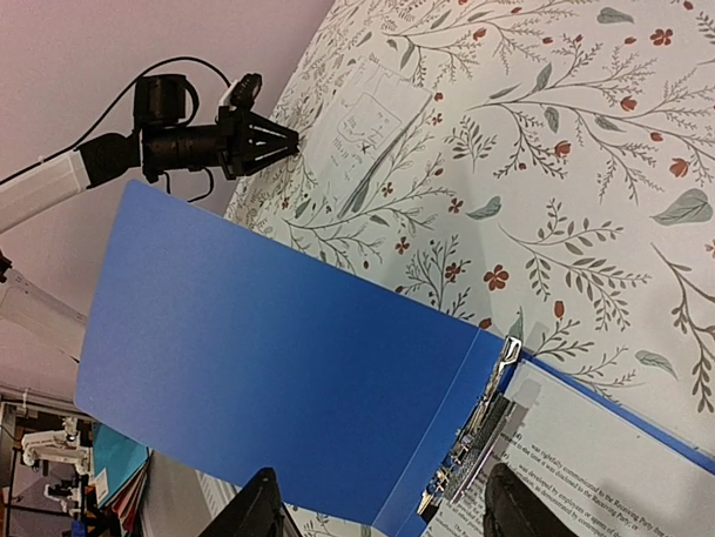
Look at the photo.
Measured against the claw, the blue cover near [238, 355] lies left.
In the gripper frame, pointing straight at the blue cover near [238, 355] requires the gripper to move down.
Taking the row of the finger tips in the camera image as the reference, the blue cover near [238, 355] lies above it.
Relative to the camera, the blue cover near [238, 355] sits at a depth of 0.213 meters.
